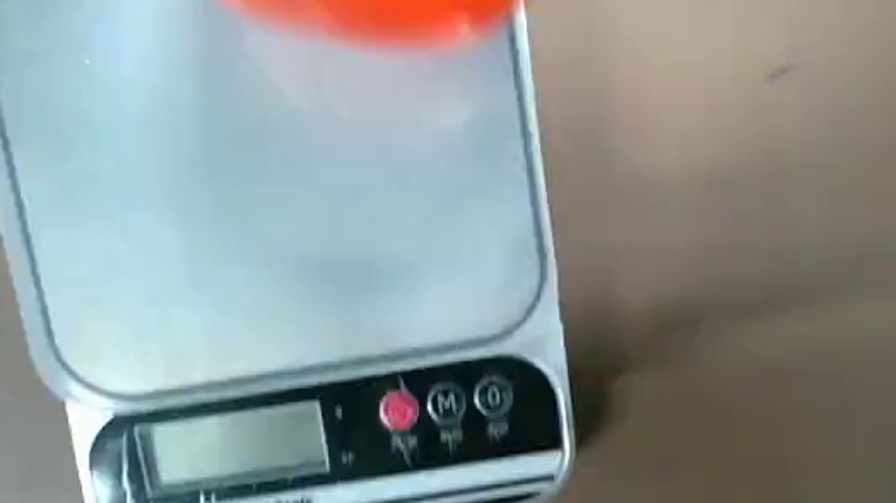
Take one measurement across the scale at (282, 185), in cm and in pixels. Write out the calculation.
Physical size ≈ 14.4 cm
Edge pixels: (3, 247), (545, 182)
Size in pixels = sqrt((545 - 3)^2 + (247 - 182)^2) = 546 px
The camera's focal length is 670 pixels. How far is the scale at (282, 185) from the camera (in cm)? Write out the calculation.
Distance = focal length * physical size / size in pixels = 670 * 14.4 / 546 = 17.7 cm
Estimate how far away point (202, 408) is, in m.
0.20
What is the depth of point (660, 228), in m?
0.23
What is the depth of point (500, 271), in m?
0.19
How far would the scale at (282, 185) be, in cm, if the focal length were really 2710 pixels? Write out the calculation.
Distance = focal length * physical size / size in pixels = 2710 * 14.4 / 546 = 71.5 cm
